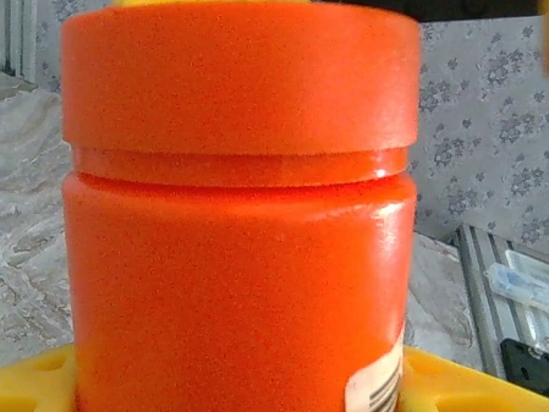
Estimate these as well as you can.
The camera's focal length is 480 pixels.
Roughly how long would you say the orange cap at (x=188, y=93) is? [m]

0.044

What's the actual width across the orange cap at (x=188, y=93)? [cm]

1.8

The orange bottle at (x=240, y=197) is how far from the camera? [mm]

51

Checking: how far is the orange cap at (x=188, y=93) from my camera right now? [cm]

4.9

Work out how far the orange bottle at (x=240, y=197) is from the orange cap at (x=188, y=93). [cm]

1.2

